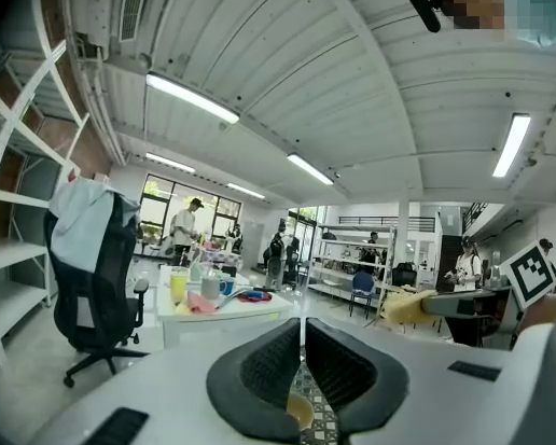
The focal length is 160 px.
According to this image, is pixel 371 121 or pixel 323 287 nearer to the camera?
pixel 371 121

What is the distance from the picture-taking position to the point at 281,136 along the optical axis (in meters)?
2.647

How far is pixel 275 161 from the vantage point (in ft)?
11.328

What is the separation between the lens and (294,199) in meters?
5.085

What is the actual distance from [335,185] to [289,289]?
9.382ft

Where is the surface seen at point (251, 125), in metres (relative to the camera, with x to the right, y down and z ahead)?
(-0.425, -1.470, 2.322)

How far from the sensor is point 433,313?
140mm

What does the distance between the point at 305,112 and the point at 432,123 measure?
1.689m

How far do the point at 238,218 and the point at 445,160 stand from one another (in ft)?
17.428

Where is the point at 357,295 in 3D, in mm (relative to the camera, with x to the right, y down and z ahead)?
(1418, 1328, 2538)

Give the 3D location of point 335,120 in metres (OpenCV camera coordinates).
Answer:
(0.757, -1.449, 2.002)

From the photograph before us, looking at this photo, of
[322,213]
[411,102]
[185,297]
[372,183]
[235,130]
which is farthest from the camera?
[322,213]

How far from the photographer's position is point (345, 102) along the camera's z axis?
1676 mm

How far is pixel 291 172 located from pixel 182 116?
98.12 inches

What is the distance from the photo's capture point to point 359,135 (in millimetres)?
2119

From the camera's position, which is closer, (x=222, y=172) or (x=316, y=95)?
(x=316, y=95)

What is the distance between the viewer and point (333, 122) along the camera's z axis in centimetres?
205.3

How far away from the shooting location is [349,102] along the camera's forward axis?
5.427 feet

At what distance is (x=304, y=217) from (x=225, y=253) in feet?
10.288

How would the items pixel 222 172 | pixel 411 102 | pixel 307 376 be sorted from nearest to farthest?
pixel 307 376 → pixel 411 102 → pixel 222 172

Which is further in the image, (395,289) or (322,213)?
(322,213)

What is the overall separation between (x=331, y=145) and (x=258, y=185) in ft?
8.110

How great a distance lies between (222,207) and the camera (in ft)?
16.535
